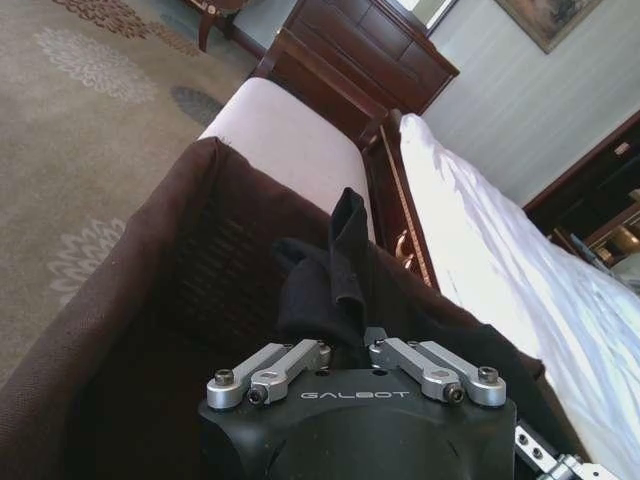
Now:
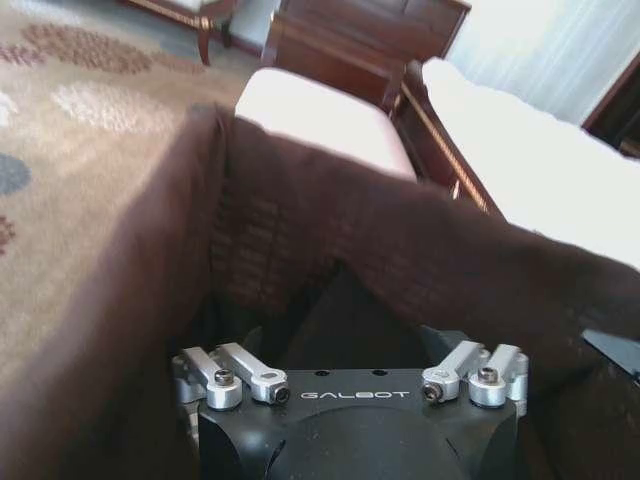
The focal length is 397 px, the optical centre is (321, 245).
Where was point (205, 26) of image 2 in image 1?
[211, 12]
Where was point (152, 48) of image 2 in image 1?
[151, 17]
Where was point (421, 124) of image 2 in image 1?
[388, 168]
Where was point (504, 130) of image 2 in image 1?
[453, 197]
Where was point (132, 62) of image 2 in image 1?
[128, 26]
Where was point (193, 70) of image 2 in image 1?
[188, 51]
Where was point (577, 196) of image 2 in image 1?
[494, 271]
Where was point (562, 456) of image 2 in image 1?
out of view
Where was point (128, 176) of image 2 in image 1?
[96, 139]
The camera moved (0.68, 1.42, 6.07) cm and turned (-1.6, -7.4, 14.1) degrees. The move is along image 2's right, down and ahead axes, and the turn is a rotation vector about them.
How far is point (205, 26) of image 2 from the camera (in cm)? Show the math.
In image 1: (211, 12)
Lens distortion: small
Without the rotation = (211, 12) rotated by (1.6, 7.4, -14.1) degrees = (210, 33)
Disparity in y = 33 - 26 = 7 px, too small to triangulate
Estimated depth ≈ 229.9 cm
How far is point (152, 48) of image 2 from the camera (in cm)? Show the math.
In image 1: (151, 17)
Lens distortion: small
Without the rotation = (151, 17) rotated by (1.6, 7.4, -14.1) degrees = (158, 55)
Disparity in y = 55 - 48 = 7 px, too small to triangulate
Estimated depth ≈ 232.6 cm
